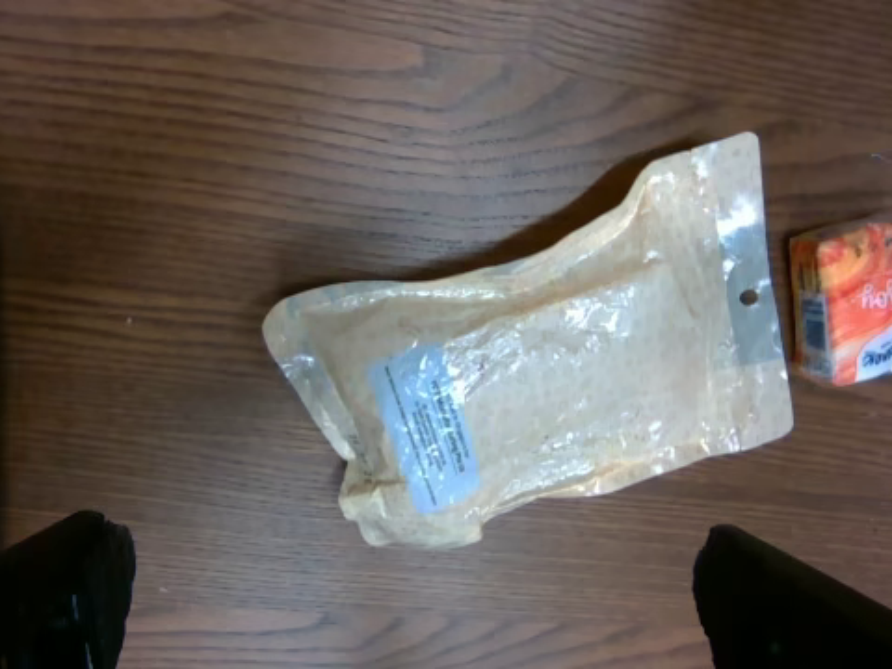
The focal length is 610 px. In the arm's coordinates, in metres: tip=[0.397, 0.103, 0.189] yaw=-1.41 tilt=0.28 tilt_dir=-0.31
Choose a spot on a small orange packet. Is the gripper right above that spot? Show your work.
Small orange packet: at (857, 261)
Going straight down, the gripper lands at: (355, 335)
Offset right in the picture: about 0.235 m
Offset up in the picture: about 0.031 m
Picture right, in the arm's axes = (cos(yaw), sin(yaw)) = (cos(-1.41), sin(-1.41)) = (0.160, -0.987)
Picture up, in the arm's axes = (-sin(yaw), cos(yaw)) = (0.987, 0.160)
Move = offset right * picture right + offset up * picture up = 0.235 * (0.160, -0.987) + 0.031 * (0.987, 0.160) = (0.068, -0.227) m
Goal = tip + move = (0.397, 0.103) + (0.068, -0.227) = (0.465, -0.124) m
Distance to move = sqrt(0.068^2 + (-0.227)^2) = 0.237 m
Lined up (within 0.02 m)? 0.237 >= 0.02, so no
